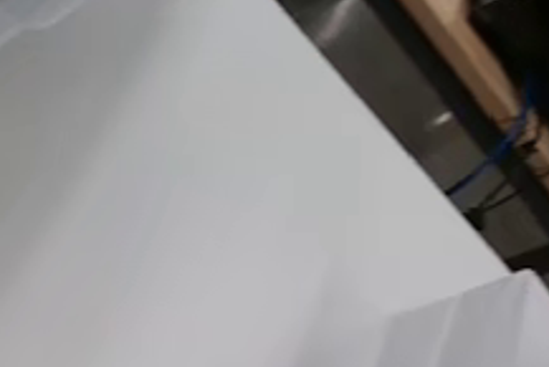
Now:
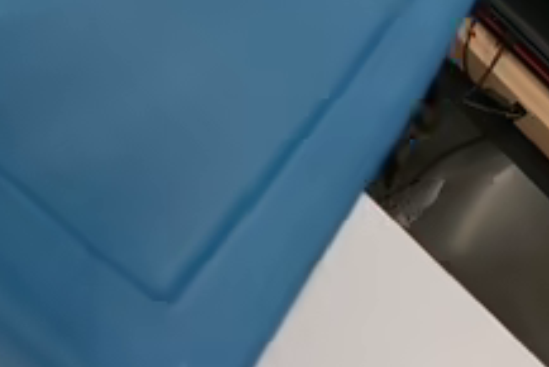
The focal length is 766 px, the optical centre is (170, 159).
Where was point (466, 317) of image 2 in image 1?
[312, 66]
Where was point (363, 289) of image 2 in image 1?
[226, 27]
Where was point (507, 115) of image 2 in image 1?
out of view
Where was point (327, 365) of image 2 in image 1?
[194, 83]
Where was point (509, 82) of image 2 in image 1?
out of view
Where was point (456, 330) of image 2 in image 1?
[303, 75]
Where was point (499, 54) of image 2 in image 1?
out of view
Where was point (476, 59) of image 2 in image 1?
out of view
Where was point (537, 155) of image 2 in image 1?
out of view
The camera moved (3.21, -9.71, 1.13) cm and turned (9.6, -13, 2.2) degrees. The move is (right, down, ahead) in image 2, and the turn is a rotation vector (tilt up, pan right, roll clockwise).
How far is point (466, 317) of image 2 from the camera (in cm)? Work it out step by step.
Same point in image 1: (312, 66)
Lens distortion: small
With the camera's turn undone = (312, 66) rotated by (-9.6, 13, -2.2) degrees = (500, 184)
Shift in y = 184 - 317 = -133 px
Pixels from centre = 184 - 159 = 25 px
Depth = (focal length · move down - pixels from centre · move ahead) / shift = (766 · (-9.71) - 25 · 1.13) / (-133) = (-7437.86 - 28.25) / (-133) = -7466.11 / (-133) = 56.1 cm
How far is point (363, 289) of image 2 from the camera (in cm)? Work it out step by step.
Same point in image 1: (226, 27)
Lens distortion: small
With the camera's turn undone = (226, 27) rotated by (-9.6, 13, -2.2) degrees = (402, 149)
Shift in y = 149 - 289 = -140 px
Pixels from centre = 149 - 159 = -10 px
Depth = (focal length · move down - pixels from centre · move ahead) / shift = (766 · (-9.71) - (-10) · 1.13) / (-140) = (-7437.86 - (-11.3)) / (-140) = -7426.56 / (-140) = 53.0 cm
